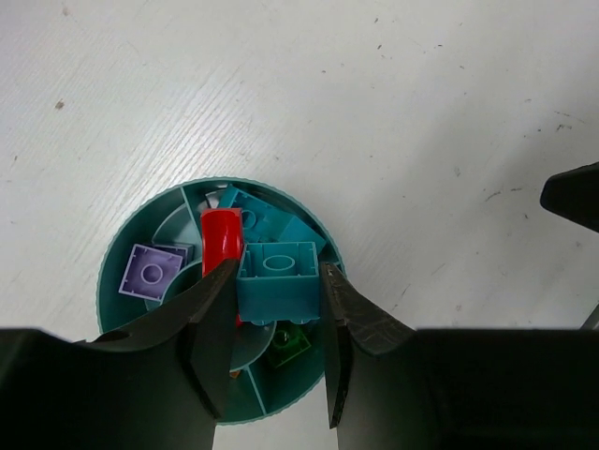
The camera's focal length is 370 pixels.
* **the spot at (263,116) z-depth:** 305 millimeters.
* **the spot at (226,378) depth (from camera):** 117 millimeters.
* **the spot at (287,26) z-depth:** 302 millimeters.
* **the spot at (465,277) distance to camera:** 324 millimeters.
* **the spot at (270,171) camera distance:** 308 millimeters.
